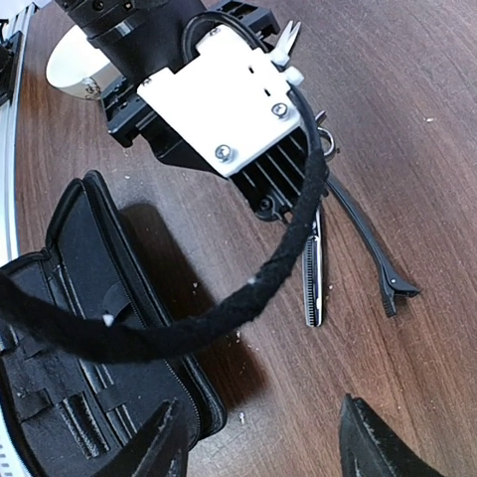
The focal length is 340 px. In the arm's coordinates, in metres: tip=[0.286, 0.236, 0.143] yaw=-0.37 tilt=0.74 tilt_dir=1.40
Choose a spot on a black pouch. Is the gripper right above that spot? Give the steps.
Black pouch: at (75, 411)
Where the gripper would land: (297, 373)
Error right in the image: about -0.178 m
Error up in the image: about -0.044 m
Image right, in the arm's axes = (cos(yaw), sin(yaw)) = (cos(-0.37), sin(-0.37)) = (0.932, -0.362)
Image up, in the arm's axes = (-sin(yaw), cos(yaw)) = (0.362, 0.932)
Move = error right * image right + error up * image up = -0.178 * (0.932, -0.362) + (-0.044) * (0.362, 0.932) = (-0.182, 0.023) m
New position = tip + move = (0.286, 0.236) + (-0.182, 0.023) = (0.104, 0.259) m
Length of the move = sqrt((-0.182)^2 + 0.023^2) = 0.183 m
Lined up (within 0.02 m)? 0.183 >= 0.02, so no
